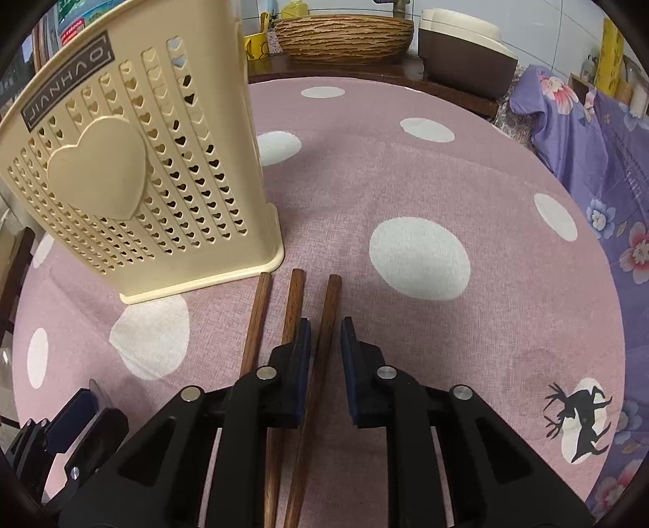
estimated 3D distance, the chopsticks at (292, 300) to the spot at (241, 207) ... 2 in.
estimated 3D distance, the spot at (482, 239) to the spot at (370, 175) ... 4 in.
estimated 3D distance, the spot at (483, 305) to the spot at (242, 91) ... 7 in.
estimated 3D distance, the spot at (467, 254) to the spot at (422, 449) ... 6 in.
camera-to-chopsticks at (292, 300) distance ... 5 in.
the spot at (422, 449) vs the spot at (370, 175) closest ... The spot at (422, 449).
